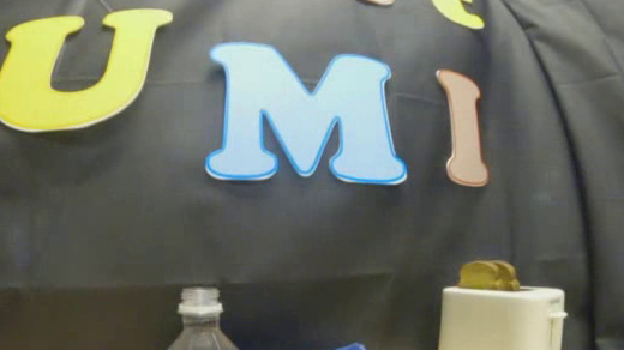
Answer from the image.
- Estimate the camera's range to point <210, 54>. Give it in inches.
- roughly 28.7in
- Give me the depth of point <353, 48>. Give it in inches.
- roughly 33.3in
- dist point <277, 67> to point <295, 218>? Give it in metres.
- roughly 0.353m
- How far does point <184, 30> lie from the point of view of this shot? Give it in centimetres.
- roughly 73.6cm
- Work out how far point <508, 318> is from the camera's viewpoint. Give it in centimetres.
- roughly 52.0cm
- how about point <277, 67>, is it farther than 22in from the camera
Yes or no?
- yes
